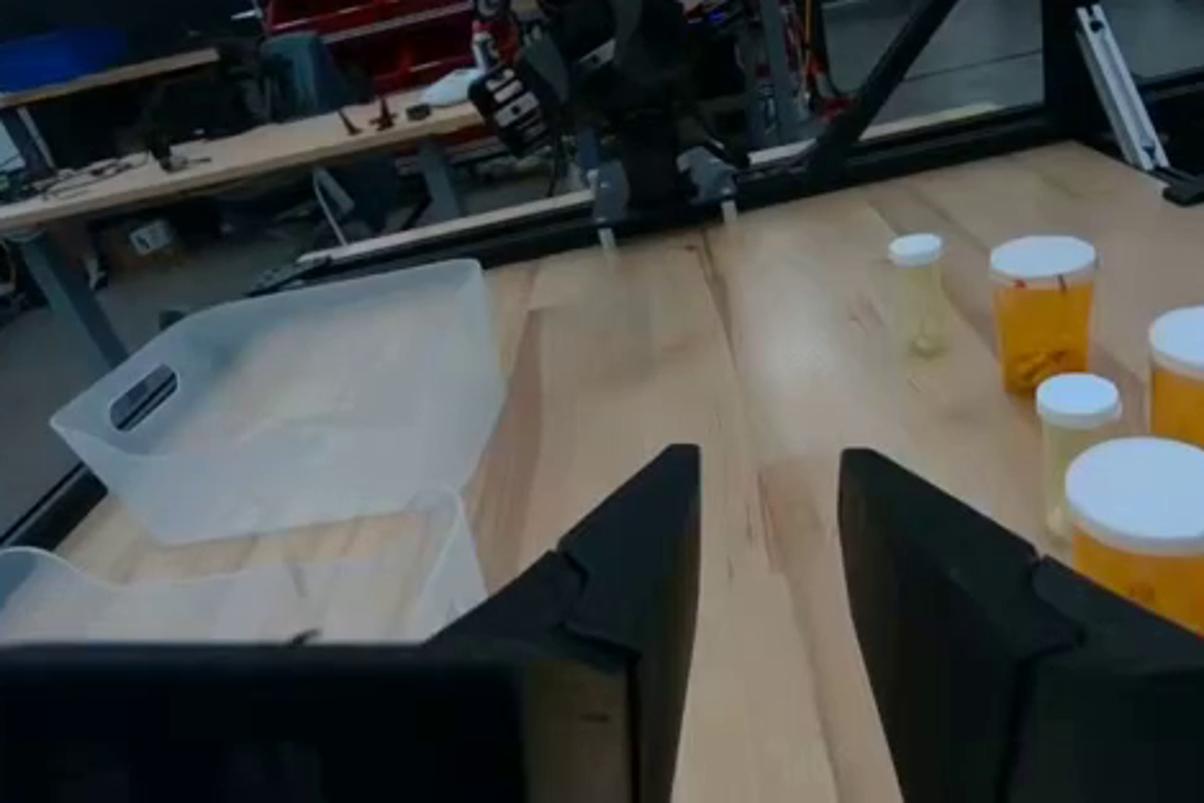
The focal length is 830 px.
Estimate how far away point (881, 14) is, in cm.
500.1
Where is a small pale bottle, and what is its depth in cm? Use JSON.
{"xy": [917, 250], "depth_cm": 43.0}
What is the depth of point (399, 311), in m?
0.498
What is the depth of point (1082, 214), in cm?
58.1
